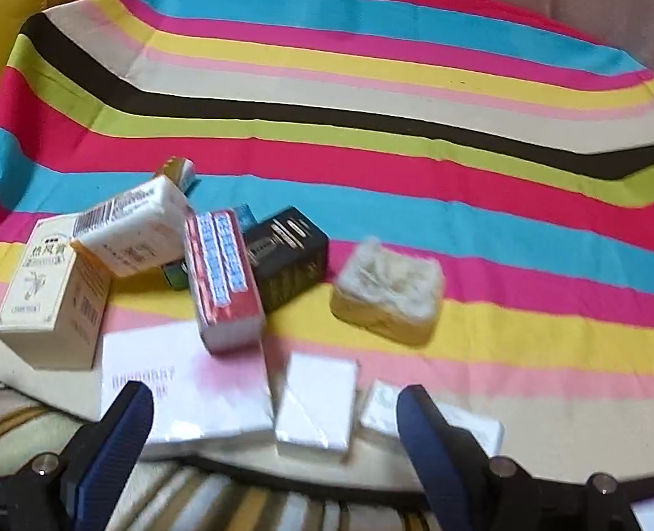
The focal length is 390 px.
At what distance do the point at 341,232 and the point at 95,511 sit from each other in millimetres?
254

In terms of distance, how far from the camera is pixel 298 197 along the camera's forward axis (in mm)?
319

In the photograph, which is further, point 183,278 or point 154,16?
point 154,16

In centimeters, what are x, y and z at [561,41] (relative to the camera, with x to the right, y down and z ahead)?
(38.4, -35.3, 45.6)

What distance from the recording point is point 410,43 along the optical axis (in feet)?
1.603

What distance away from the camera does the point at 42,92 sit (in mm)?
318

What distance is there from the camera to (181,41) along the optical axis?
46.1cm

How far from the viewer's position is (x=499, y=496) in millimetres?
64

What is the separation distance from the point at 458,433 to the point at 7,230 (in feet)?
1.310

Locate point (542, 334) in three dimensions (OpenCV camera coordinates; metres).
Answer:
(0.156, 0.046, 0.244)

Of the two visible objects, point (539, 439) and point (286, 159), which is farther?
point (286, 159)

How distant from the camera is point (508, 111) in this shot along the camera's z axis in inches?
17.61

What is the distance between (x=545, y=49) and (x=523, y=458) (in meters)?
0.571

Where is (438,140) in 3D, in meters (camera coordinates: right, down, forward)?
(0.124, -0.136, 0.397)

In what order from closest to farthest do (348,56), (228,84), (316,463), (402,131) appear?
1. (316,463)
2. (402,131)
3. (228,84)
4. (348,56)

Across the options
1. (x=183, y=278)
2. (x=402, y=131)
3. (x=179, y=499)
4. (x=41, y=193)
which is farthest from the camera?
(x=402, y=131)

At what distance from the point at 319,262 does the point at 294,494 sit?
139 millimetres

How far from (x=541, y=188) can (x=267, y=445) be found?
0.356m

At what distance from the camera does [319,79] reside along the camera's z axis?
46.0 cm

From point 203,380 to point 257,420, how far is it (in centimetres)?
3.3

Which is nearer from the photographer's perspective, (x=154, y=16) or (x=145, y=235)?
(x=145, y=235)

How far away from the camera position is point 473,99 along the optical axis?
1.498 feet

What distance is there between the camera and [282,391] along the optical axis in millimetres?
172
